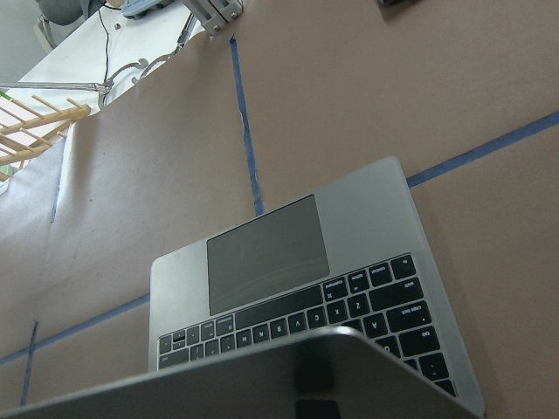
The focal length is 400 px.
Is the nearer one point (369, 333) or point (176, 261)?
point (369, 333)

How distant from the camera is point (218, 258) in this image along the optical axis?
42.7 cm

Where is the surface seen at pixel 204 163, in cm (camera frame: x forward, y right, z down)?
(51.4, -9.6, -5.7)

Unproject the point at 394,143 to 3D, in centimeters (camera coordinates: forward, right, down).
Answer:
(37.5, 10.6, -6.0)

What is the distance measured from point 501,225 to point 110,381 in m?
0.427

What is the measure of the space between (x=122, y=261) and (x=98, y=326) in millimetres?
84

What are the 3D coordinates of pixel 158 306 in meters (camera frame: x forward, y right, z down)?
(0.447, -0.135, 0.109)

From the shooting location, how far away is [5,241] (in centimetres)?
73.5

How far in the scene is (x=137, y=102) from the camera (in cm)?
67.0

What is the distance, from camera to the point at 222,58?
0.587 m

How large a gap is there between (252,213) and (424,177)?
18.0cm

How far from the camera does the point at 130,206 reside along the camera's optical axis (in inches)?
22.23

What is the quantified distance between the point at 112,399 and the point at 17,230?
72.4cm

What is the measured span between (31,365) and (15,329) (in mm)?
87

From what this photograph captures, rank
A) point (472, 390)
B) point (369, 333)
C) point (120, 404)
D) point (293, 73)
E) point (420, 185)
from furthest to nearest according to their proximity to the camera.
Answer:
point (293, 73)
point (420, 185)
point (369, 333)
point (472, 390)
point (120, 404)

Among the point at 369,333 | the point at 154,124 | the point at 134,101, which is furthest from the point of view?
the point at 134,101

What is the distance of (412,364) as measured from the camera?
286mm

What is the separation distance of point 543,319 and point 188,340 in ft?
1.004

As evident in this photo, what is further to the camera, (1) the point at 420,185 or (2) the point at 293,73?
(2) the point at 293,73

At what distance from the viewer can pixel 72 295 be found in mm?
556

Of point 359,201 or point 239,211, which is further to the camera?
point 239,211

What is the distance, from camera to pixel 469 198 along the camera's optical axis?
0.318 meters

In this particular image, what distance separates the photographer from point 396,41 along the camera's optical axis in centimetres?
42.2
